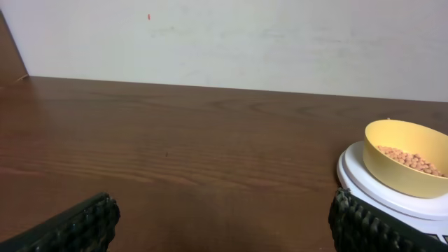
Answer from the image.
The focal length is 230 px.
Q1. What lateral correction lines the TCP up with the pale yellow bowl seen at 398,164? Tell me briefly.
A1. Just about 19.4 centimetres right.

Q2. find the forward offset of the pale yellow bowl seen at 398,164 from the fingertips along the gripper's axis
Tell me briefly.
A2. It's 13.7 centimetres.

